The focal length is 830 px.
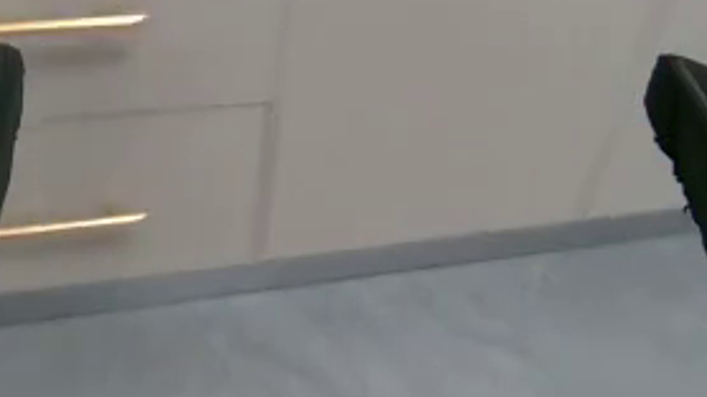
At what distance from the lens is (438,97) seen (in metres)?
0.946

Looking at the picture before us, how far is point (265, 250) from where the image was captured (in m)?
1.035

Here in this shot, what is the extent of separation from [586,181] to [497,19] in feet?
1.151

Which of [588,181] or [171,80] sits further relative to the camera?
[588,181]

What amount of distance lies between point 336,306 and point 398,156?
203 millimetres

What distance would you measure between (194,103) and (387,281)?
0.385 meters

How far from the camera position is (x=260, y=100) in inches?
33.72

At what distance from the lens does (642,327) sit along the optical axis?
3.660 feet

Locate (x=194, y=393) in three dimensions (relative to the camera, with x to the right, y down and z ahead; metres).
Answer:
(-0.179, 0.213, 0.937)

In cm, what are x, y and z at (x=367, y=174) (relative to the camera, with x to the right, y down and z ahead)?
(1.3, -3.1, 99.9)

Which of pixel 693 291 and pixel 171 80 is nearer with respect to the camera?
pixel 171 80

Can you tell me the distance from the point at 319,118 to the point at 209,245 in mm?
215

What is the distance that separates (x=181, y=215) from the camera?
0.935 metres

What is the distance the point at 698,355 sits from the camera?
3.633 feet

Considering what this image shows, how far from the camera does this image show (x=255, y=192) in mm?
955

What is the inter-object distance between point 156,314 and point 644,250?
0.669 meters

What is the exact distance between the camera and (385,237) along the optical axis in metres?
1.102

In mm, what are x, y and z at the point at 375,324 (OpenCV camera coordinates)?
(22, 149, 1040)

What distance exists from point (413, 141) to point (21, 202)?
17.42 inches

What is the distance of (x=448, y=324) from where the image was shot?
105.9 centimetres
